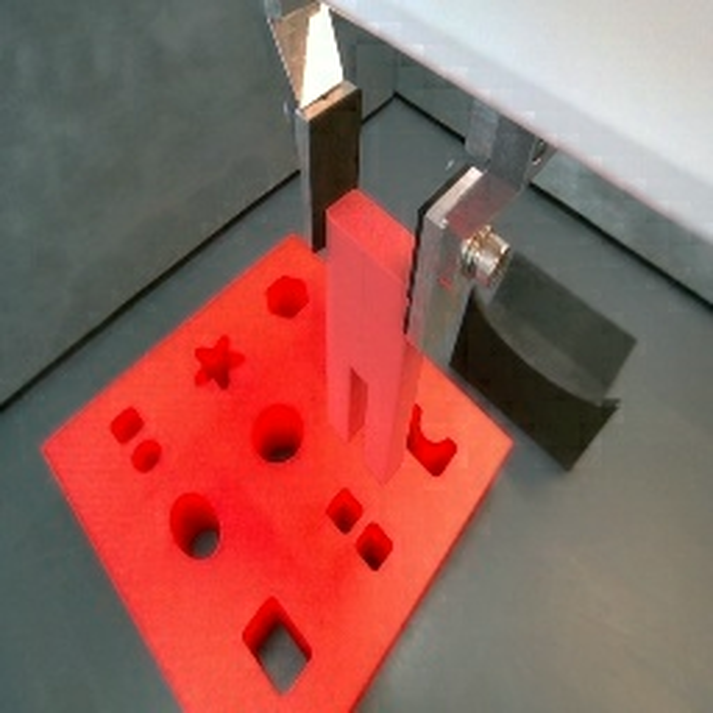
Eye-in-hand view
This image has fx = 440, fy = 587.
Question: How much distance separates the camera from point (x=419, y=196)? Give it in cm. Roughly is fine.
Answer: It's roughly 50 centimeters from the lens.

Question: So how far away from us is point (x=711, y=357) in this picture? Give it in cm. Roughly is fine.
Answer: I'd estimate 41 centimeters.

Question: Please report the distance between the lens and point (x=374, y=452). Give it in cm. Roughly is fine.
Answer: It's roughly 20 centimeters from the lens.

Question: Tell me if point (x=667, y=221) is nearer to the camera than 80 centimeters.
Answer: Yes

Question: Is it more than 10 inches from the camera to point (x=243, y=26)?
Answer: Yes

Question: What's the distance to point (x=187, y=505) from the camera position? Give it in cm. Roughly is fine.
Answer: About 28 centimeters from the camera.

